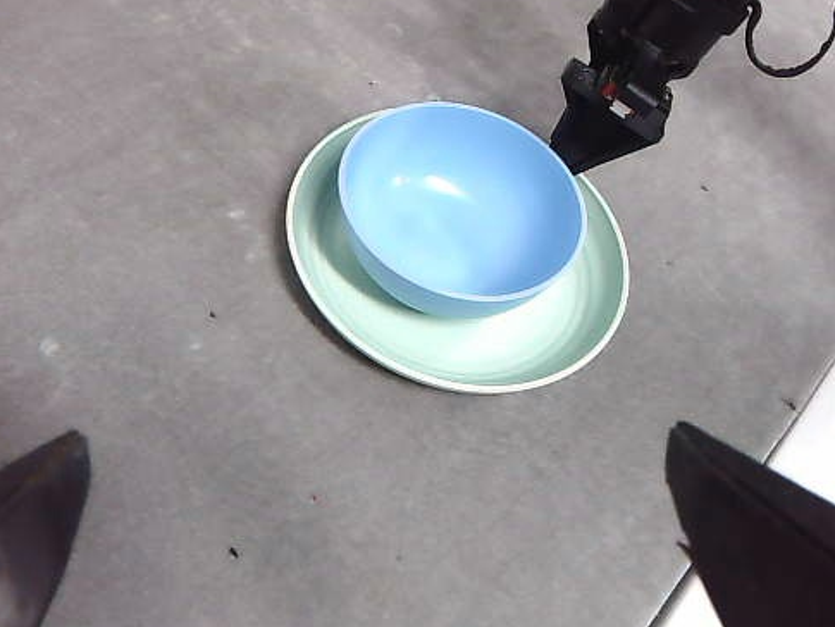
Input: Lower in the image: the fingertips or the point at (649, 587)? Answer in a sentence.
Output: In the image, the point at (649, 587) appears lower than the fingertips.
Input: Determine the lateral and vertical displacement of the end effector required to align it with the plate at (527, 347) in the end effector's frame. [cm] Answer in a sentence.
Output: You'd move 8.1 cm to the right and 12.8 cm down.
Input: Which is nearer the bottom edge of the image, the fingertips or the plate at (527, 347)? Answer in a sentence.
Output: The fingertips are nearer the bottom of the image than the plate at (527, 347).
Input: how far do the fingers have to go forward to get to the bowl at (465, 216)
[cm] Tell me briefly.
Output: Around 34.9 cm forward.
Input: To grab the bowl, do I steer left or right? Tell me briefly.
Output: My answer: right.
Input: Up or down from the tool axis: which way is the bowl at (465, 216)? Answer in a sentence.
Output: For pointing at the bowl at (465, 216), the required vertical shift in the gripper's frame is down.
